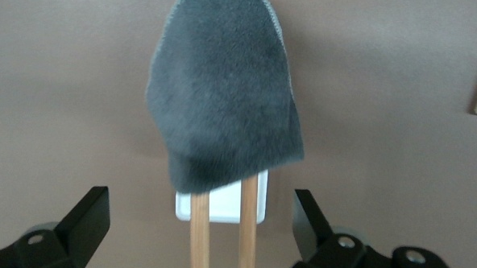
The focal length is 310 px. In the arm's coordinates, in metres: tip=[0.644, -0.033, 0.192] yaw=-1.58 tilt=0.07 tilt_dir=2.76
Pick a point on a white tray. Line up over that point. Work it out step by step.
White tray: at (225, 198)
Spot straight below the gripper: (207, 175)
Gap right in the image ≈ 0.007 m
Gap up in the image ≈ -0.089 m
Image right, in the arm's axes = (cos(yaw), sin(yaw)) = (cos(-1.58), sin(-1.58)) = (-0.009, -1.000)
Image up, in the arm's axes = (-sin(yaw), cos(yaw)) = (1.000, -0.009)
Move = gap right × image right + gap up × image up = 0.007 × (-0.009, -1.000) + (-0.089) × (1.000, -0.009) = (-0.089, -0.006) m
New position = tip + move = (0.644, -0.033) + (-0.089, -0.006) = (0.555, -0.039) m
Length of the move = √((-0.089)² + (-0.006)²) = 0.089 m
Lined up before moving (within 0.02 m)? 0.089 ≥ 0.02, so no
